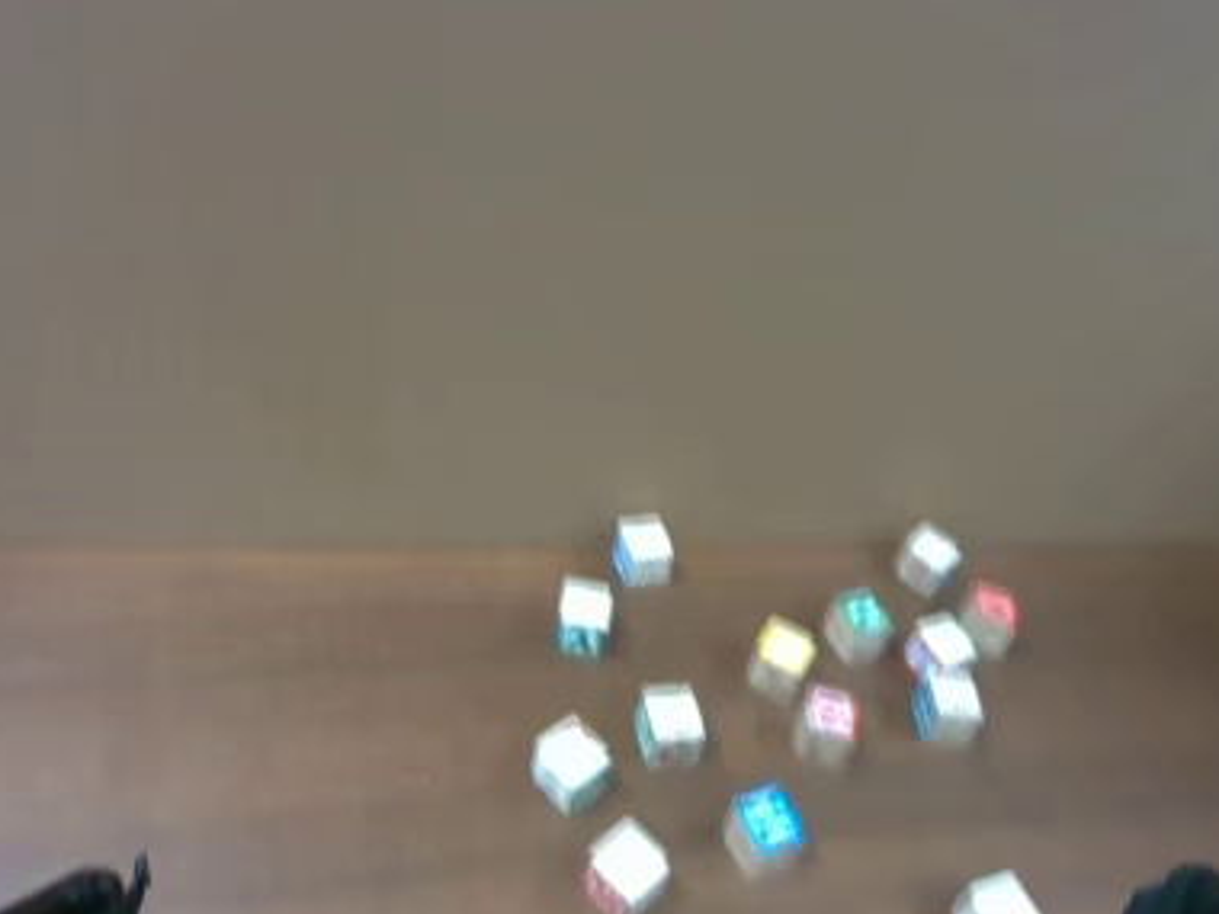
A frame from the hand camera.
the cube at (630, 864) depth value = 52cm.
width of the cube at (630, 864) = 5cm.
